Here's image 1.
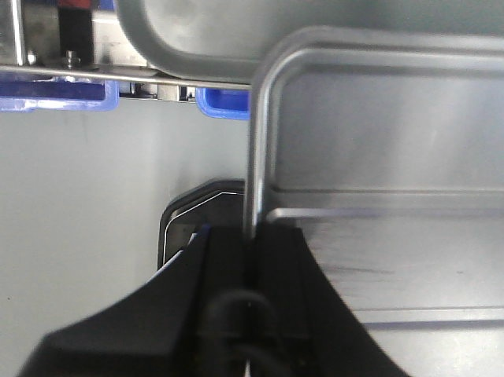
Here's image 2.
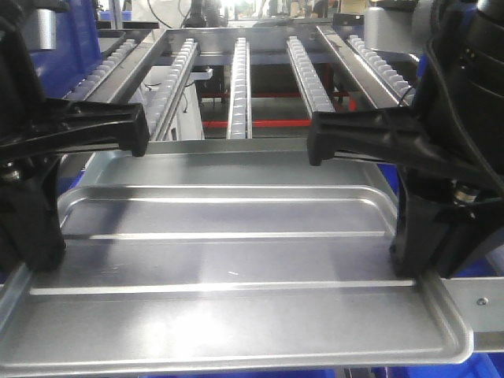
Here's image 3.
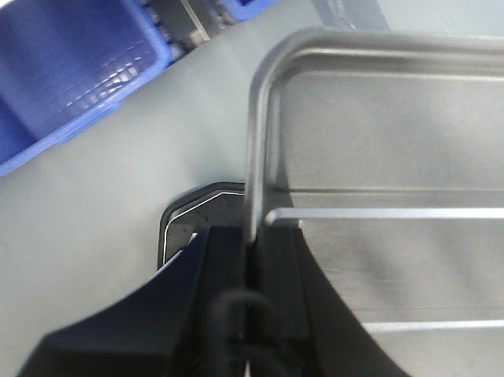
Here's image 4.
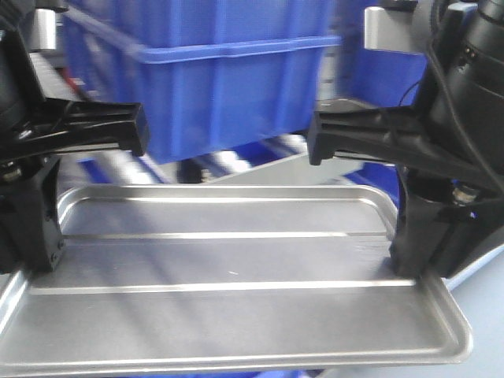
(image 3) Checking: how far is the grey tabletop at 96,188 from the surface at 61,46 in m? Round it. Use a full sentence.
Taking depth into account, the grey tabletop at 96,188 and the surface at 61,46 are 0.44 m apart.

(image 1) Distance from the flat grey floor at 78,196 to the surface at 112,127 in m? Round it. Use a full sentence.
Between the surface at 112,127 and the flat grey floor at 78,196, the distance is 0.18 m.

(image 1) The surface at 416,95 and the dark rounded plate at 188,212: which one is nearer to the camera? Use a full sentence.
From the camera's viewpoint, the closer of the surface at 416,95 and the dark rounded plate at 188,212 is the surface at 416,95.

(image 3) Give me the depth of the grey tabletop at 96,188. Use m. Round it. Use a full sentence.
Along the camera's viewing axis, the grey tabletop at 96,188 is 0.93 m out.

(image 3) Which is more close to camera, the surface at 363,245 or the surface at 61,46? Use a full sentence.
Depth-wise, of the surface at 363,245 and the surface at 61,46, the nearer is the surface at 363,245.

